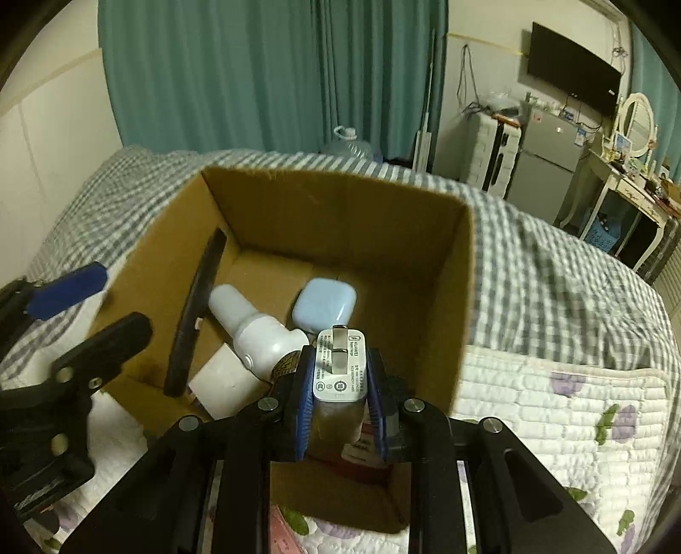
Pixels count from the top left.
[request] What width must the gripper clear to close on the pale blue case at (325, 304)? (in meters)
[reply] 0.048 meters wide.
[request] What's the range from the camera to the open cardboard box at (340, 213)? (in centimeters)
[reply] I'd estimate 19.3 centimeters.
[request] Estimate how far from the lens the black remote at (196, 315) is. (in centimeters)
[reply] The black remote at (196, 315) sits about 20.3 centimeters away.
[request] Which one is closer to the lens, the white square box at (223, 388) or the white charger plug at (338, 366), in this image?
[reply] It looks like the white charger plug is nearer.
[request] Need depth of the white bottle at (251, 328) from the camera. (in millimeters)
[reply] Close to 183 millimeters.
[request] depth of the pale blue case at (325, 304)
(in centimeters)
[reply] Roughly 21.1 centimeters.
